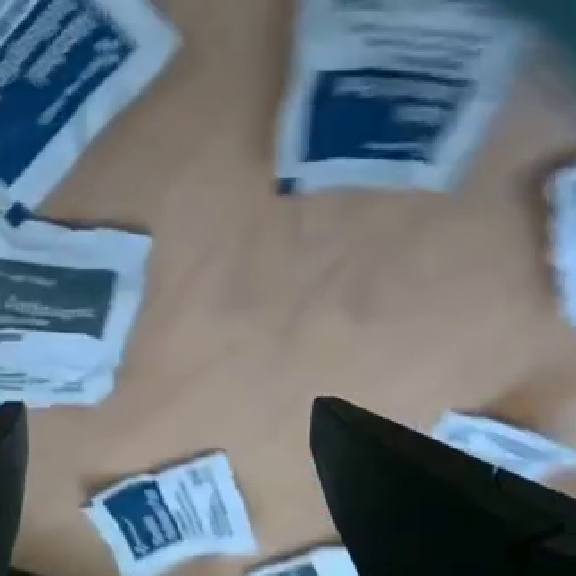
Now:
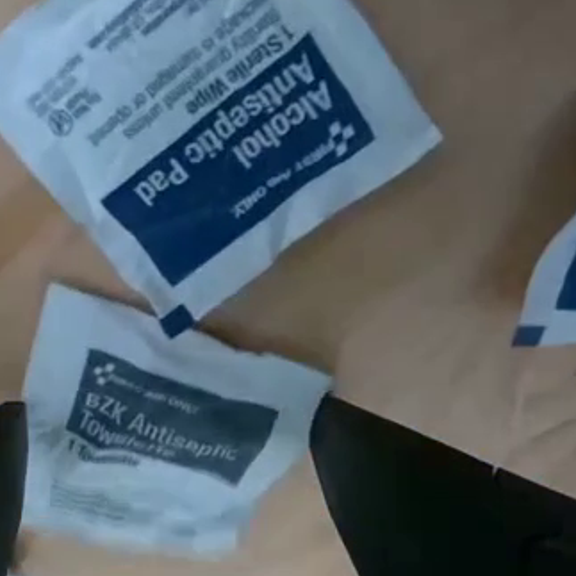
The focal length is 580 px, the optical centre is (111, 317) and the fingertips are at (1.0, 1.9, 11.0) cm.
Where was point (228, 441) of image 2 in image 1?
[86, 303]
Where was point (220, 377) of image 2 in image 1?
[65, 253]
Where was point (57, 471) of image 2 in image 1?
out of view
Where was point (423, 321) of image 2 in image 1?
[209, 186]
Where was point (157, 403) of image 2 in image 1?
[22, 284]
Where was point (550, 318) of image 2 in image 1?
[297, 170]
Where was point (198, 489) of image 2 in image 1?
[74, 348]
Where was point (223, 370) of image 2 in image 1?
[66, 247]
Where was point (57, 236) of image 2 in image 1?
out of view
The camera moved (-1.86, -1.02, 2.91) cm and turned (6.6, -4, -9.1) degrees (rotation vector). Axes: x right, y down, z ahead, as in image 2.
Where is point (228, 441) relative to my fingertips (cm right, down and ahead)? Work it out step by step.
In image 1: (86, 303)
Lens distortion: small
Corrected for the turn = (86, 303) rotated by (-6.6, 4, 9.1) degrees = (124, 369)
Parallax in x = 124 - 228 = -104 px
Pixels from centre = 124 - 111 = 13 px
Depth = (focal length * move right - pixels from centre * move ahead) / parallax = (580 * (-1.86) - 13 * 2.91) / (-104) = (-1078.8 - 37.83) / (-104) = -1116.63 / (-104) = 10.7 cm
Right of the camera = (x - centre x) * depth / focal length = (228 - 111) * 10.7 / 580 = 2.2 cm
Down from the camera = (y - centre y) * depth / focal length = (441 - 317) * 10.7 / 580 = 2.3 cm
From the fingertips = (right, down, depth) - fingertips = (2.2, 2.3, 10.7) - (1.0, 1.9, 11.0) = (1.2, 0.4, -0.3) cm
If I closed now, would that point be between the fingertips? yes
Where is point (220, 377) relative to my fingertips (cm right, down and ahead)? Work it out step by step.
In image 1: (65, 253)
Lens distortion: small
Corrected for the turn = (65, 253) rotated by (-6.6, 4, 9.1) degrees = (111, 317)
Parallax in x = 111 - 220 = -109 px
Pixels from centre = 111 - 111 = 0 px
Depth = (focal length * move right - pixels from centre * move ahead) / parallax = (580 * (-1.86) - 0 * 2.91) / (-109) = (-1078.8 - 0) / (-109) = -1078.8 / (-109) = 9.9 cm
Right of the camera = (x - centre x) * depth / focal length = (220 - 111) * 9.9 / 580 = 1.9 cm
Down from the camera = (y - centre y) * depth / focal length = (377 - 317) * 9.9 / 580 = 1.0 cm
From the fingertips = (right, down, depth) - fingertips = (1.9, 1.0, 9.9) - (1.0, 1.9, 11.0) = (0.9, -0.9, -1.1) cm
If I closed now, would that point be between the fingertips? maybe
